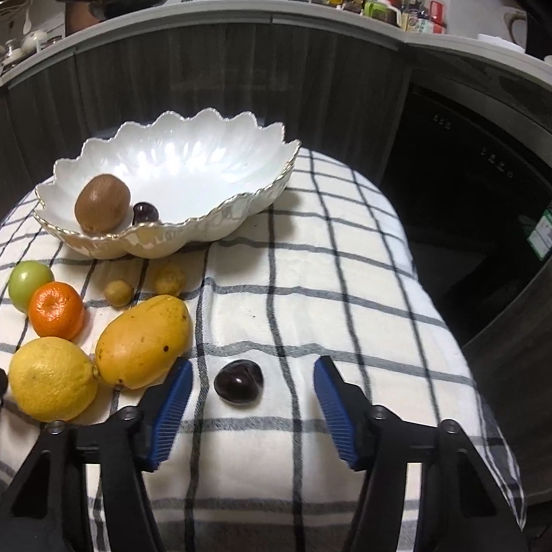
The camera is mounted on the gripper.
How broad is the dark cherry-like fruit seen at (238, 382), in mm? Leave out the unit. 26
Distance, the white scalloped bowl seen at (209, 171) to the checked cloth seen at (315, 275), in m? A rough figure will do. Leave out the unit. 0.21
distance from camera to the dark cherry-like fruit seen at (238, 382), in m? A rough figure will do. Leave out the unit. 0.14
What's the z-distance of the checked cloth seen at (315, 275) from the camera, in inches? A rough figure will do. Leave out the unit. 9
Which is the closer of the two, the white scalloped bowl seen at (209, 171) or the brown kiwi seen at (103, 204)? brown kiwi
